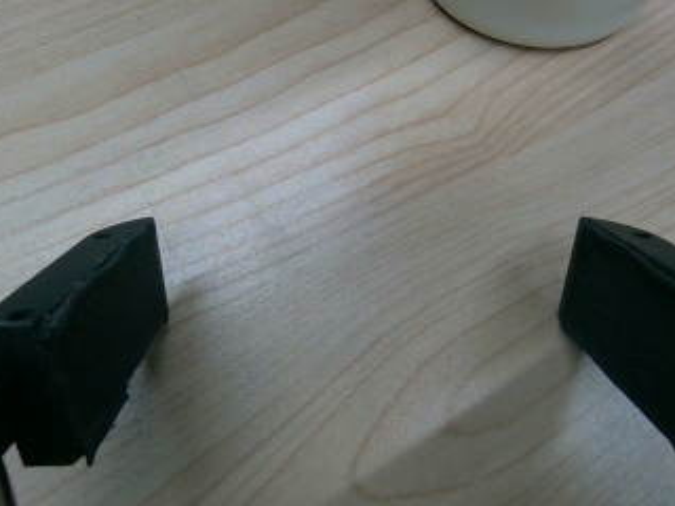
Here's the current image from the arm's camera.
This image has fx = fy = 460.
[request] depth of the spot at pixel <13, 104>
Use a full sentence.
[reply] From the lens, the spot at pixel <13, 104> is about 11.9 cm away.
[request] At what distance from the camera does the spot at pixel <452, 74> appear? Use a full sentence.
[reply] Seen from the camera, the spot at pixel <452, 74> lies at a depth of 12.6 cm.
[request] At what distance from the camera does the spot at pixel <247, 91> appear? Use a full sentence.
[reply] The spot at pixel <247, 91> has a depth from the camera of 12.3 cm.
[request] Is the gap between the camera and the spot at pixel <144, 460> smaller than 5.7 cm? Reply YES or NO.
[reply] NO.
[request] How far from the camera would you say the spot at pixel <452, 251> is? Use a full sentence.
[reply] The camera is separated from the spot at pixel <452, 251> by 10.7 cm.
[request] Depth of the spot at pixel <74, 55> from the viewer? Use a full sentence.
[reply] The photo places the spot at pixel <74, 55> at a depth of 12.6 cm.
